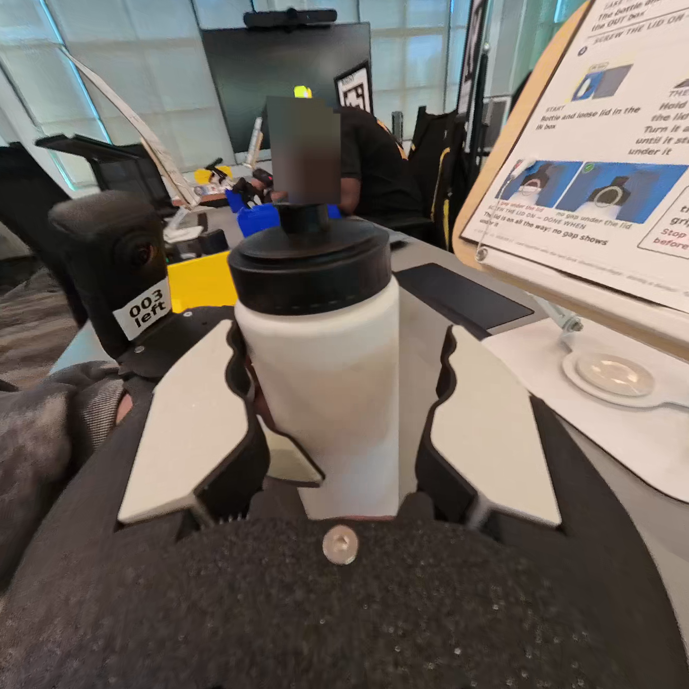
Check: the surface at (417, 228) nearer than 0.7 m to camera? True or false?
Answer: False.
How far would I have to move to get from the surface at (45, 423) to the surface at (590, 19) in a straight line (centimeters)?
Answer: About 53.1 cm apart.
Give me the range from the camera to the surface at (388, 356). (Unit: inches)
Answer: Around 4.4 in.
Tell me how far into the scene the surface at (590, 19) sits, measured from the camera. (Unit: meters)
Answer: Roughly 0.239 m from the viewpoint.
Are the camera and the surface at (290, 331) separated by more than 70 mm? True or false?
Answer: True.
